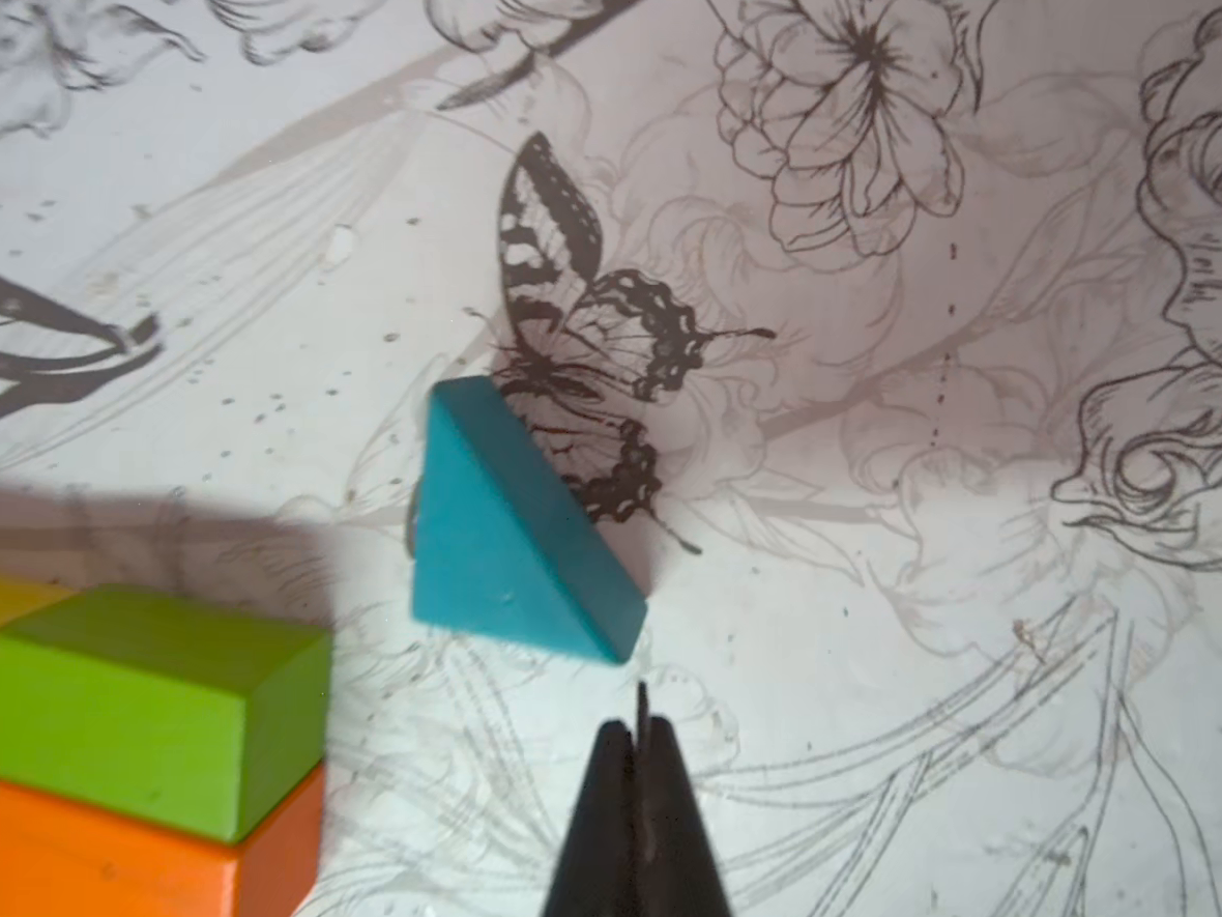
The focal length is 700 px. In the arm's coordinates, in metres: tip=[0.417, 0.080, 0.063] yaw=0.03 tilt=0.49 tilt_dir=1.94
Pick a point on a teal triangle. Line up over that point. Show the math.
Teal triangle: at (521, 576)
Going straight down, the gripper lands at: (683, 614)
Gap right in the image ≈ -0.026 m
Gap up in the image ≈ 0.015 m
Image right, in the arm's axes = (cos(yaw), sin(yaw)) = (cos(0.03), sin(0.03)) = (1.000, 0.030)
Image up, in the arm's axes = (-sin(yaw), cos(yaw)) = (-0.030, 1.000)
Move = gap right × image right + gap up × image up = -0.026 × (1.000, 0.030) + 0.015 × (-0.030, 1.000) = (-0.026, 0.014) m
New position = tip + move = (0.417, 0.080) + (-0.026, 0.014) = (0.391, 0.094) m
Length of the move = √((-0.026)² + 0.014²) = 0.030 m
Lined up before moving (within 0.02 m)? 0.030 ≥ 0.02, so no
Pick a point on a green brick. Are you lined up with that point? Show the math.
Green brick: at (155, 701)
Going straight down, the gripper lands at: (683, 614)
Gap right in the image ≈ -0.102 m
Gap up in the image ≈ -0.013 m
Image right, in the arm's axes = (cos(yaw), sin(yaw)) = (cos(0.03), sin(0.03)) = (1.000, 0.030)
Image up, in the arm's axes = (-sin(yaw), cos(yaw)) = (-0.030, 1.000)
Move = gap right × image right + gap up × image up = -0.102 × (1.000, 0.030) + (-0.013) × (-0.030, 1.000) = (-0.102, -0.016) m
New position = tip + move = (0.417, 0.080) + (-0.102, -0.016) = (0.315, 0.064) m
Length of the move = √((-0.102)² + (-0.016)²) = 0.103 m
Lined up (within 0.02 m)? 0.103 ≥ 0.02, so no
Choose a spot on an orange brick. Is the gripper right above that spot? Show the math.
Orange brick: at (176, 905)
Going straight down, the gripper lands at: (683, 614)
Gap right in the image ≈ -0.099 m
Gap up in the image ≈ -0.052 m
Image right, in the arm's axes = (cos(yaw), sin(yaw)) = (cos(0.03), sin(0.03)) = (1.000, 0.030)
Image up, in the arm's axes = (-sin(yaw), cos(yaw)) = (-0.030, 1.000)
Move = gap right × image right + gap up × image up = -0.099 × (1.000, 0.030) + (-0.052) × (-0.030, 1.000) = (-0.097, -0.055) m
New position = tip + move = (0.417, 0.080) + (-0.097, -0.055) = (0.320, 0.025) m
Length of the move = √((-0.097)² + (-0.055)²) = 0.112 m
Lined up (within 0.02 m)? 0.112 ≥ 0.02, so no
